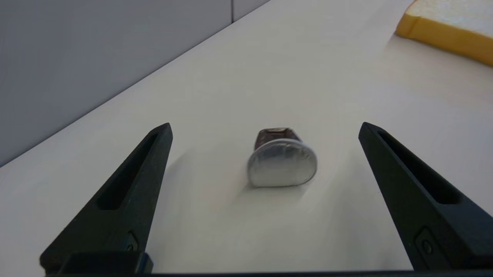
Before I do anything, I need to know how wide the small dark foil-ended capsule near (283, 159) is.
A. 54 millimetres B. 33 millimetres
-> B. 33 millimetres
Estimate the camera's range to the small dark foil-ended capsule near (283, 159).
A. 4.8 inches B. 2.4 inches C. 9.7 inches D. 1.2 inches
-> A. 4.8 inches
